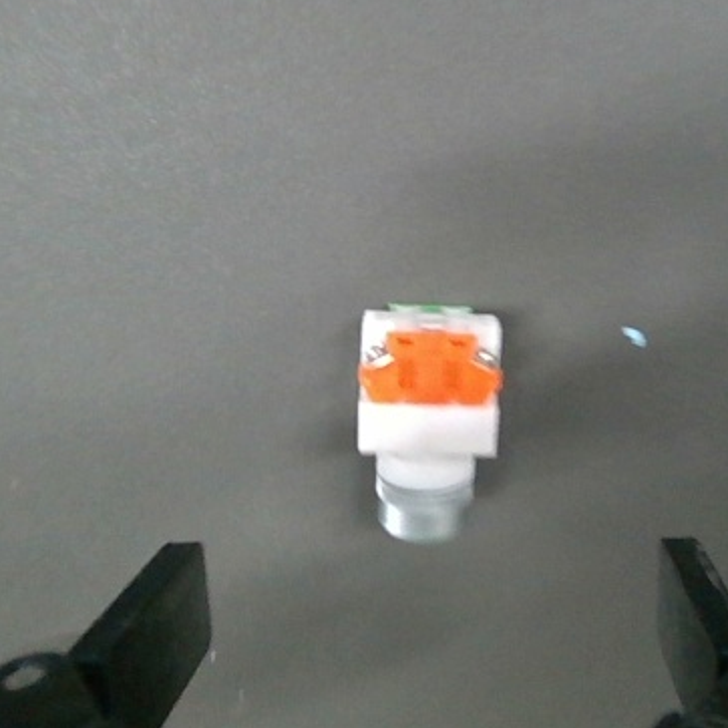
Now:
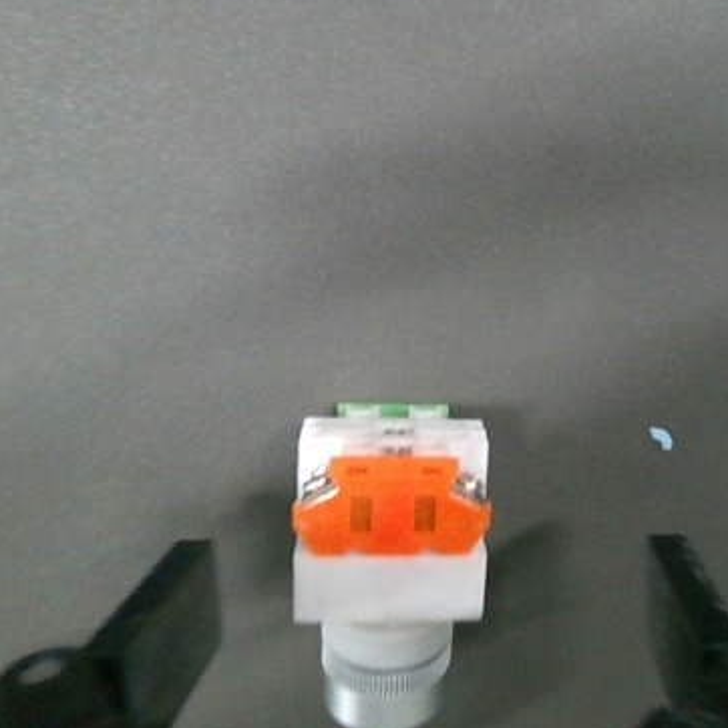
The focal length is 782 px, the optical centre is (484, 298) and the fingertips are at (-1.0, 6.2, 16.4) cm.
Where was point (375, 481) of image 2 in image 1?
[417, 350]
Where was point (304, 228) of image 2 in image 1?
[365, 171]
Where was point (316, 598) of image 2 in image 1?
[374, 434]
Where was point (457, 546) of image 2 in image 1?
[477, 400]
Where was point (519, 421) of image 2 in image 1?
[525, 320]
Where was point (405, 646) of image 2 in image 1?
[437, 474]
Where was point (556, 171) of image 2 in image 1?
[553, 130]
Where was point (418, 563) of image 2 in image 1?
[448, 411]
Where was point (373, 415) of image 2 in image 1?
[415, 310]
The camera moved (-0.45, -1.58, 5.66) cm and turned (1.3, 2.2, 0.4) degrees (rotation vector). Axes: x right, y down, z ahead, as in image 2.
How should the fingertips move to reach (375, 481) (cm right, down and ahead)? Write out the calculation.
Same point in image 1: (417, 350)
Lens distortion: small
With the camera's turn undone = (417, 350) rotated by (-1.3, -2.2, -0.4) degrees = (387, 369)
Shift in y = 369 - 481 = -112 px
Pixels from centre = 369 - 298 = 71 px
Depth = (focal length · move down - pixels from centre · move ahead) / shift = (782 · (-1.58) - 71 · 5.66) / (-112) = (-1235.56 - 401.86) / (-112) = -1637.42 / (-112) = 14.6 cm
Right of the camera = (x - centre x) · depth / focal length = (375 - 484) · 14.6 / 782 = -2.0 cm
Down from the camera = (y - centre y) · depth / focal length = (481 - 298) · 14.6 / 782 = 3.4 cm
From the fingertips = (right, down, depth) - fingertips = (-2.0, 3.4, 14.6) - (-1.0, 6.2, 16.4) = (-1.0, -2.8, -1.8) cm
Between the fingers? no
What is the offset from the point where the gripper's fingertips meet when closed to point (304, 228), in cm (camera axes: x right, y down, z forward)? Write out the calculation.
Same point in image 1: (365, 171)
Lens distortion: small
With the camera's turn undone = (365, 171) rotated by (-1.3, -2.2, -0.4) degrees = (334, 189)
Shift in y = 189 - 228 = -39 px
Pixels from centre = 189 - 298 = -109 px
Depth = (focal length · move down - pixels from centre · move ahead) / shift = (782 · (-1.58) - (-109) · 5.66) / (-39) = (-1235.56 - (-616.94)) / (-39) = -618.62 / (-39) = 15.9 cm
Right of the camera = (x - centre x) · depth / focal length = (304 - 484) · 15.9 / 782 = -3.7 cm
Down from the camera = (y - centre y) · depth / focal length = (228 - 298) · 15.9 / 782 = -1.4 cm
From the fingertips = (right, down, depth) - fingertips = (-3.7, -1.4, 15.9) - (-1.0, 6.2, 16.4) = (-2.7, -7.6, -0.5) cm
Between the fingers? no
